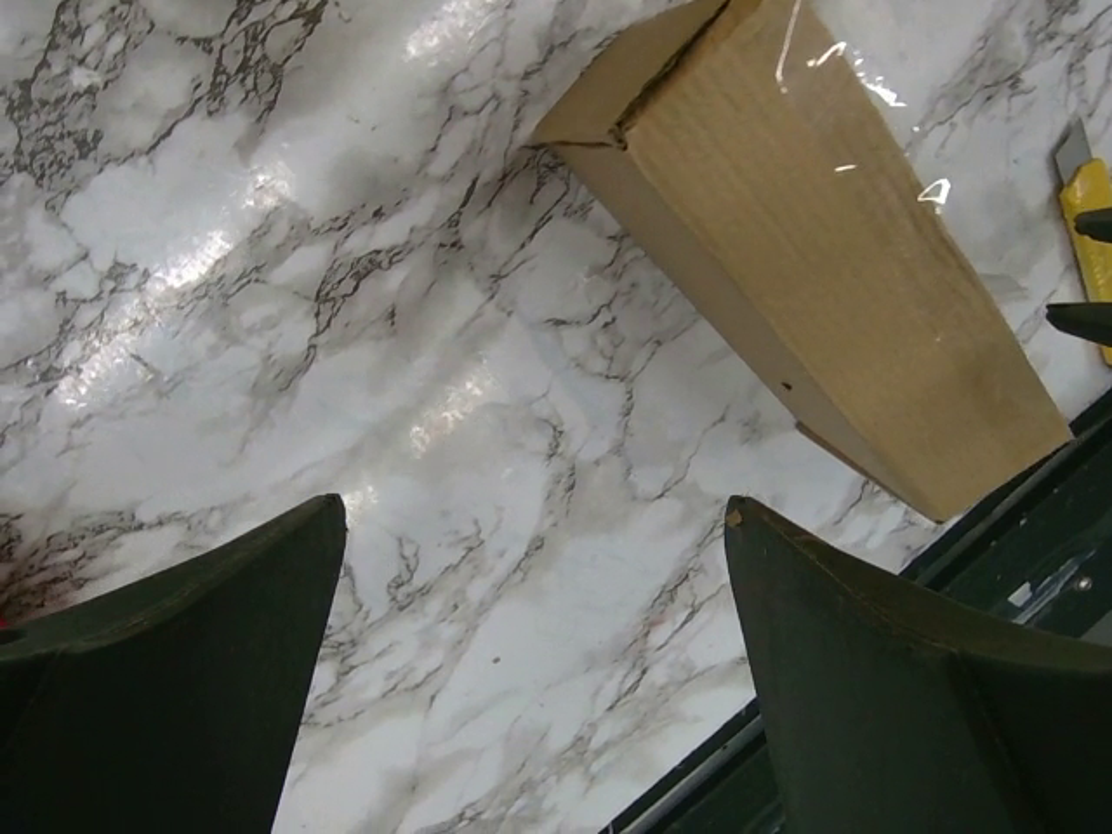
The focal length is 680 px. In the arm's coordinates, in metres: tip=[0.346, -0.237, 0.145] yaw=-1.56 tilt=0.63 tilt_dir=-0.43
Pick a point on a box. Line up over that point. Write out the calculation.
Box: at (723, 129)
Spot straight below the gripper: (449, 378)
Offset right in the image ≈ 0.055 m
Offset up in the image ≈ 0.081 m
Image right, in the arm's axes = (cos(yaw), sin(yaw)) = (cos(-1.56), sin(-1.56)) = (0.011, -1.000)
Image up, in the arm's axes = (-sin(yaw), cos(yaw)) = (1.000, 0.011)
Move = offset right × image right + offset up × image up = 0.055 × (0.011, -1.000) + 0.081 × (1.000, 0.011) = (0.082, -0.054) m
Goal = tip + move = (0.346, -0.237) + (0.082, -0.054) = (0.428, -0.291) m
Distance to move = √(0.082² + (-0.054)²) = 0.098 m
Lined up to begin with (within 0.02 m)? 0.098 ≥ 0.02, so no
